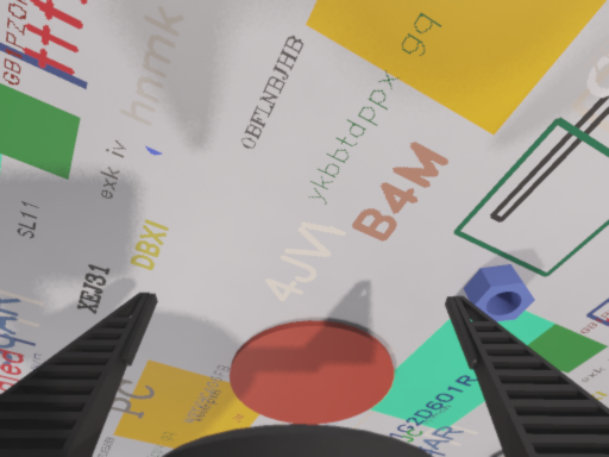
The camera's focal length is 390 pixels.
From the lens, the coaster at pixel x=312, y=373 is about 23 cm away.
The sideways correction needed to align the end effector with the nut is 9 cm right.
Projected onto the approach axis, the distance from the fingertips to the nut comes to 4 cm.
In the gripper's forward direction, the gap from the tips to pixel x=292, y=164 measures 5 cm.
